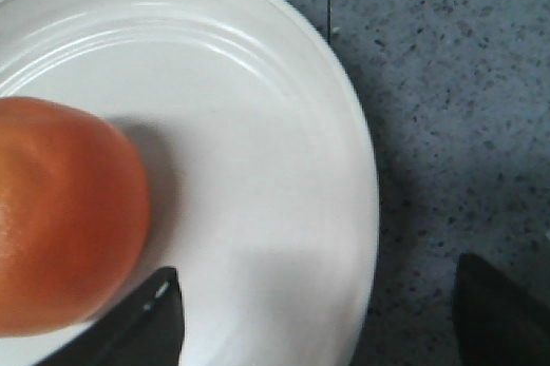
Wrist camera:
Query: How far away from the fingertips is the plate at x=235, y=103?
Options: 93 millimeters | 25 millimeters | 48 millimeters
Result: 93 millimeters
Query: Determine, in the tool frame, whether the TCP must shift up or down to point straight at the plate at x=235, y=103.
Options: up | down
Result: up
